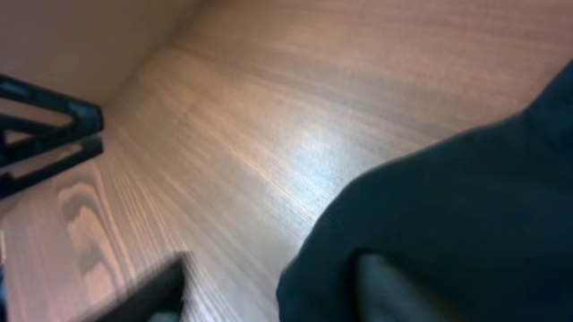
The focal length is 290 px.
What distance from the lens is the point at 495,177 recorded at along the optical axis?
246mm

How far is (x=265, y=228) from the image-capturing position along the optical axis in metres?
0.324

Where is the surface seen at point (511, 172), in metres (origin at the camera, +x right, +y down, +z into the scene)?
(0.192, 0.010, 0.243)

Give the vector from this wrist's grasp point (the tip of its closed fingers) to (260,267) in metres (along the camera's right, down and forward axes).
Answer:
(-0.025, 0.079, 0.210)

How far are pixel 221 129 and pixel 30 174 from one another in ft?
0.828

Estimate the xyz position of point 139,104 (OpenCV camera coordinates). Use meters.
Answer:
(-0.285, -0.110, 0.571)

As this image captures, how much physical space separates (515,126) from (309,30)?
313 mm

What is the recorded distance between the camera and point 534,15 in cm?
30.8

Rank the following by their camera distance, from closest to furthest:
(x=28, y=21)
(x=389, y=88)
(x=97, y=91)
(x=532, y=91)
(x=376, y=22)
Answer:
(x=532, y=91) → (x=389, y=88) → (x=376, y=22) → (x=28, y=21) → (x=97, y=91)

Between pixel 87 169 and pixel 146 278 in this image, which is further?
pixel 87 169

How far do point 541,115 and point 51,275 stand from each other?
2.121 feet

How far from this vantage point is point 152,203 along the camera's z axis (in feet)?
1.378

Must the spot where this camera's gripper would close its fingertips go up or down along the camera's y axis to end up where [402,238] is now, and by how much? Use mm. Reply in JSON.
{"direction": "down", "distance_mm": 35}

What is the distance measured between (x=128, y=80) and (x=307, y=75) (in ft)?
1.462

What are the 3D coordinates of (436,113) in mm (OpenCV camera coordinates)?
(161, -49, 304)

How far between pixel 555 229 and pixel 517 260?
0.036 m

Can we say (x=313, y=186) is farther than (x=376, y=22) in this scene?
No

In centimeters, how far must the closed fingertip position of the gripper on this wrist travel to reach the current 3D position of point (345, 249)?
19.7

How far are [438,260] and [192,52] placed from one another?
0.553m

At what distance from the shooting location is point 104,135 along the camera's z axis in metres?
0.572

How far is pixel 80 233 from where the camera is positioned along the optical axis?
0.457 metres

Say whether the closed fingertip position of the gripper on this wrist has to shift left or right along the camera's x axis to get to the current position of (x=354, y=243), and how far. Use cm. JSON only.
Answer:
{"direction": "right", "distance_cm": 6.7}

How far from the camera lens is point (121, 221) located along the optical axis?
431 mm

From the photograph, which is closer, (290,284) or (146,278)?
(290,284)

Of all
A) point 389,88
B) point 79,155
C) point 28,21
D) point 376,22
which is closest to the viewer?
point 79,155

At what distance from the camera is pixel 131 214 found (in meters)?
0.429

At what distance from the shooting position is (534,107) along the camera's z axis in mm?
260
